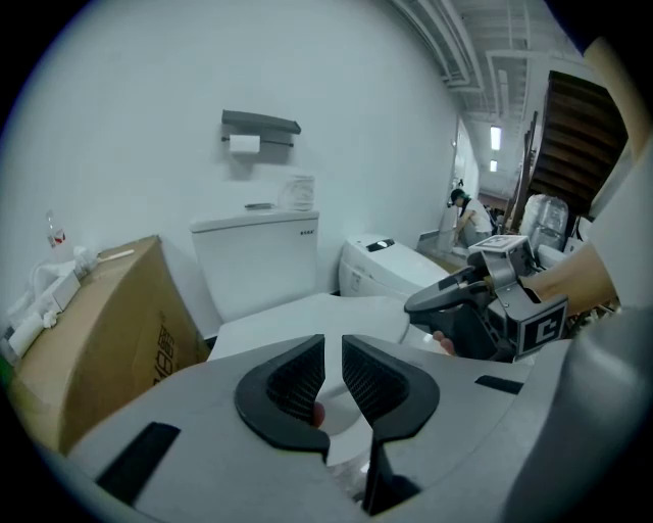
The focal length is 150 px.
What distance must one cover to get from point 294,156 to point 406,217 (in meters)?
1.198

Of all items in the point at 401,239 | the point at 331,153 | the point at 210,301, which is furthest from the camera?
the point at 401,239

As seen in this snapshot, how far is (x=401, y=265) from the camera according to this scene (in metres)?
0.730

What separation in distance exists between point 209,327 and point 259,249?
626mm

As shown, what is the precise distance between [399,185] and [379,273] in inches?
33.90

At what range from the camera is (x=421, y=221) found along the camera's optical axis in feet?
5.473

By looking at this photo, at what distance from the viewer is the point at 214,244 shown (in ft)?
1.059

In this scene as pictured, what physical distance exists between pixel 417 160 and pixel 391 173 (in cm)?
47.2

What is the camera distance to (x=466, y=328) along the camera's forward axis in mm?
146

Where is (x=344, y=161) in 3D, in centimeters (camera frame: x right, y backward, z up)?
(7.5, -75.1, 53.2)

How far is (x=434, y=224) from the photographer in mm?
2019

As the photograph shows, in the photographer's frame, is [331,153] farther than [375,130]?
No

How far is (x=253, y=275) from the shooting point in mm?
412

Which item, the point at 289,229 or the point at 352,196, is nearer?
the point at 289,229

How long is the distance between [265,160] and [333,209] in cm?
42.8

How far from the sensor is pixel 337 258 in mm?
1014

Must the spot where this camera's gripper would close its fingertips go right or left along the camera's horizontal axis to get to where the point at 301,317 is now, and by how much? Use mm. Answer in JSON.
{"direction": "left", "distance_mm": 96}

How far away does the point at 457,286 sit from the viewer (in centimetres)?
14.9

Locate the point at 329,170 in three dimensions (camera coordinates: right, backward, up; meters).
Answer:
(-0.008, -0.721, 0.460)

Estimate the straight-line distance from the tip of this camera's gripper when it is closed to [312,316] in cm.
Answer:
37.1

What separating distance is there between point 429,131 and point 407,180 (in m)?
0.681

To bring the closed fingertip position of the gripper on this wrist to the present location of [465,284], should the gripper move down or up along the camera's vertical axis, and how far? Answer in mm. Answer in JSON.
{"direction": "up", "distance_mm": 25}

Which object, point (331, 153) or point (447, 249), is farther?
point (447, 249)

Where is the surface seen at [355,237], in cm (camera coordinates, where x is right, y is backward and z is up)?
(15.4, -93.2, 13.9)

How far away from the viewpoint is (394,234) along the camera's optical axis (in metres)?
1.360

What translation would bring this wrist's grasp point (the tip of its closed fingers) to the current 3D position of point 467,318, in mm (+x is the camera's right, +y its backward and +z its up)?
(168, -42, -21)

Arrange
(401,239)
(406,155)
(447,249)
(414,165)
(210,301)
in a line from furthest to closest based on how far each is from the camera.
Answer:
(447,249) → (401,239) → (414,165) → (406,155) → (210,301)
